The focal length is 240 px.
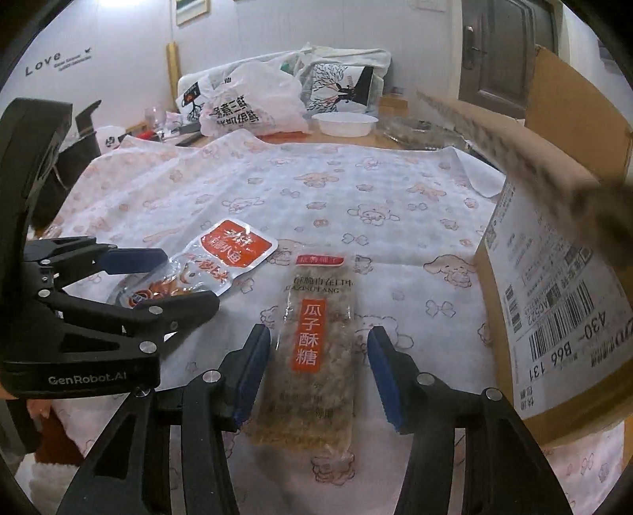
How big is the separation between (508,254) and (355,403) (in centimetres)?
12.3

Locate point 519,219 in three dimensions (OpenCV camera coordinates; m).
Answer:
(0.118, -0.029, 0.101)

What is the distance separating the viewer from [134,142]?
390 mm

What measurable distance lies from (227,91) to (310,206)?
34.6 centimetres

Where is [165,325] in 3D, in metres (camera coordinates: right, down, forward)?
(-0.072, 0.027, 0.099)

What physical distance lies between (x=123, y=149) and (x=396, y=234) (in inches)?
22.66

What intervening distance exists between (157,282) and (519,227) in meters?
0.25

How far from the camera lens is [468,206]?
0.793 feet

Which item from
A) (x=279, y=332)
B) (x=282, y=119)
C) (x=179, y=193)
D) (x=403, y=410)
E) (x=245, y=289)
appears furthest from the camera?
(x=282, y=119)

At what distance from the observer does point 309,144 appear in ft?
1.29

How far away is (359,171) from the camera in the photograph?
301mm

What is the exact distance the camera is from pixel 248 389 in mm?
78

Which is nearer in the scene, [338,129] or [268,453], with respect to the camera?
[268,453]

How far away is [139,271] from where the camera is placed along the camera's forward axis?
15.4cm

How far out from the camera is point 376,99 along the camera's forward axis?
121.3 centimetres

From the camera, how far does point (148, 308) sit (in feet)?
0.31

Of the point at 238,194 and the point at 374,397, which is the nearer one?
the point at 374,397

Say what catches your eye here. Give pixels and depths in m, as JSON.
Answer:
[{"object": "seed bar", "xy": [314, 352], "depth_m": 0.117}]
